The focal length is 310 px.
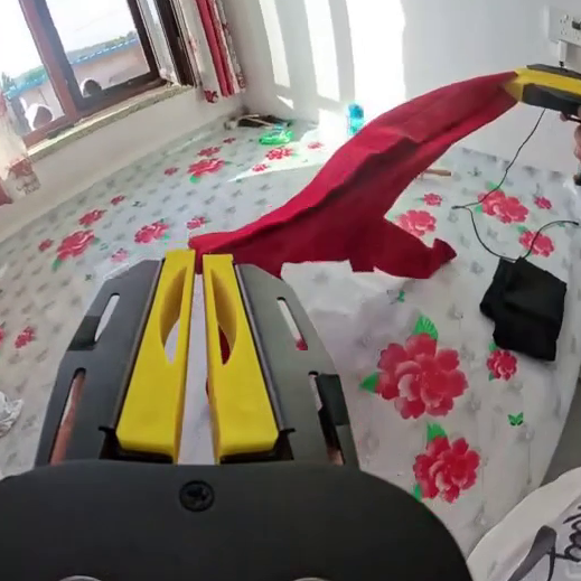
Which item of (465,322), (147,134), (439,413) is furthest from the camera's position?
(147,134)

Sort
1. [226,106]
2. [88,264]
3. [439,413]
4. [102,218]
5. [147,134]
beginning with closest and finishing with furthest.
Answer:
[439,413] → [88,264] → [102,218] → [147,134] → [226,106]

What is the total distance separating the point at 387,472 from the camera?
0.659m

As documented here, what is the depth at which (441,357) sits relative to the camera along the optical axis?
0.844 meters

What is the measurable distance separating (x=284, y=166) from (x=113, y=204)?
3.355 feet

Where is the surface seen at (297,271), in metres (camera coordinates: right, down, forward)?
(0.025, -0.066, 1.103)

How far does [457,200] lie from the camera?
1298mm

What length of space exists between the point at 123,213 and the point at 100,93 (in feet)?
3.237

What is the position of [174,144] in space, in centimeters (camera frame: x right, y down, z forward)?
(-78.9, -103.0, 195.1)

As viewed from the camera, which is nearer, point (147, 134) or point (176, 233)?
point (176, 233)

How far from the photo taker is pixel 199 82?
5.844ft

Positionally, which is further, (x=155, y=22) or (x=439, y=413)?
(x=155, y=22)

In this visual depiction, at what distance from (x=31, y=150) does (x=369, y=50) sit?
2040 millimetres

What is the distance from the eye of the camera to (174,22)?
4.475 ft

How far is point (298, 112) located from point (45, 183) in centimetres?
174.8

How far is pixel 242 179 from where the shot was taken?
159.2 cm

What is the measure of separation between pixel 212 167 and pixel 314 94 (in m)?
0.831

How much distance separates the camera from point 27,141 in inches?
51.82

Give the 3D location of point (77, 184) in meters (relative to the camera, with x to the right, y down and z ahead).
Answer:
(-1.314, -0.661, 1.582)

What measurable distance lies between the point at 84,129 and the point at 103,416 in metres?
2.036

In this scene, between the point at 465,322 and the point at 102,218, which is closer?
the point at 465,322

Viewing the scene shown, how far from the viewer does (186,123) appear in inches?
76.14

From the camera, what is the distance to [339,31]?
1.382m
